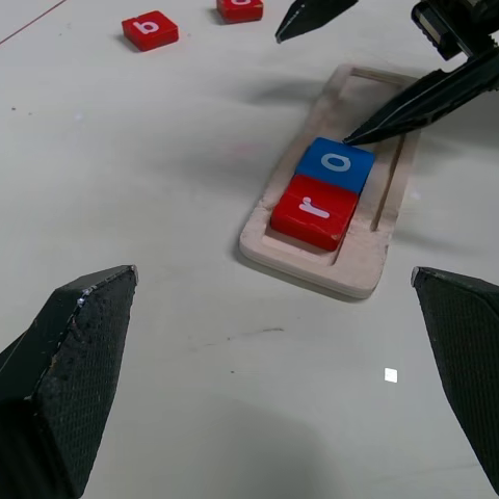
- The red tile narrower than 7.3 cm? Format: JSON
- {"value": true}
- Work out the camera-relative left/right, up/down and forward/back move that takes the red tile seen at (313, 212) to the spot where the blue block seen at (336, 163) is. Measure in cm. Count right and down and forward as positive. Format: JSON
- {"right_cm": 1.5, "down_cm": -2.6, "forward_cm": 2.2}
